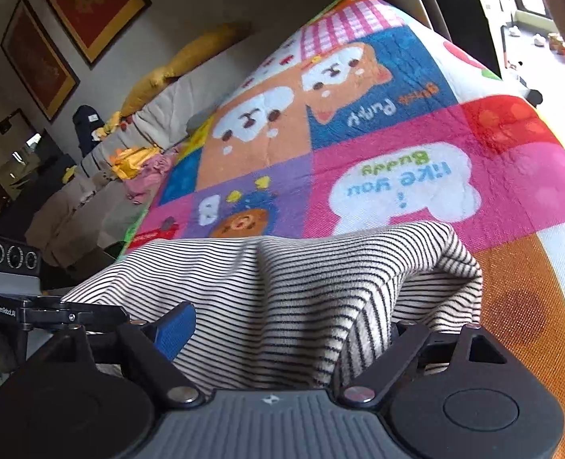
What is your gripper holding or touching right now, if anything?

The gripper is touching a black-and-white striped cloth, which is bunched up around its fingers.

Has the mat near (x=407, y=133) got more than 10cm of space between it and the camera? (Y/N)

Y

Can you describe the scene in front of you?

A black-and-white striped cloth is bunched up in the foreground, in front of a colourful surface printed with cartoon animals and words. Behind it on the left is a grey sofa with clothes and other items on it, beneath a wall with pictures. The view is tilted, and part of a black gripper shows along the bottom.

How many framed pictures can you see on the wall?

Two framed pictures.

